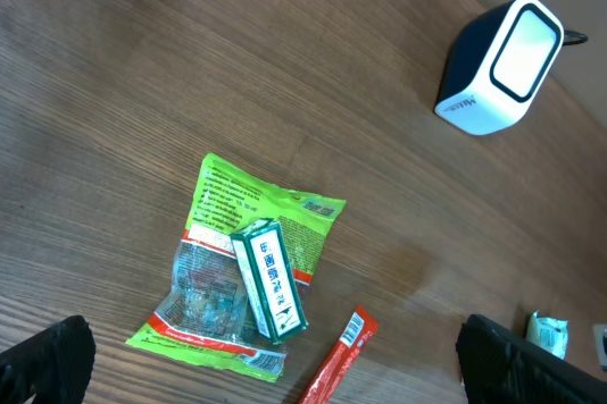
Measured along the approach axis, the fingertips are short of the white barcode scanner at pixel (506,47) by thirteen inches.
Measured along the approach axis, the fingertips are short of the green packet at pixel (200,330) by six inches.
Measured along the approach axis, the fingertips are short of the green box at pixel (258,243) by seven inches.
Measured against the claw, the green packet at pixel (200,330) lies left.
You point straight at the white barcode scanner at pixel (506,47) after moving nine inches to the right and two inches up.
